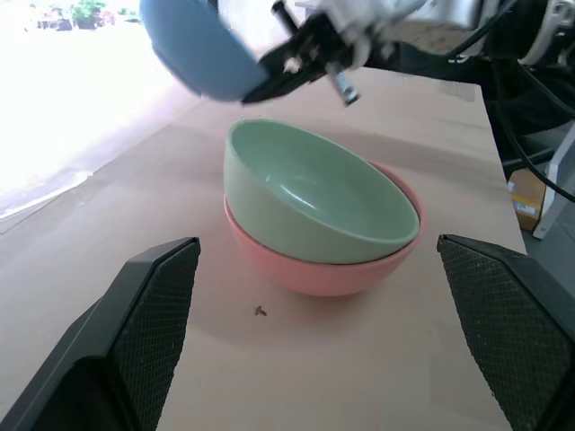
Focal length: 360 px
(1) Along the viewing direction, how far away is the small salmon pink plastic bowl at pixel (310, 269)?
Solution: approximately 7 in
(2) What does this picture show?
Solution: A pale green bowl sits tilted inside a pink bowl on a table, with black gripper fingers at the lower edges and a robot arm holding a blue object above.
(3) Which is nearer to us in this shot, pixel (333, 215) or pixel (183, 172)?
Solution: pixel (333, 215)
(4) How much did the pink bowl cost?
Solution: The photo doesn't show its price, so I can't tell.
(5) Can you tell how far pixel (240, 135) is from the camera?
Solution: approximately 9 in
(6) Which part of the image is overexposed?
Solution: The upper left is washed out by bright light.
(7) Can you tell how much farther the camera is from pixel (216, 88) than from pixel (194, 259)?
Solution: approximately 6 in
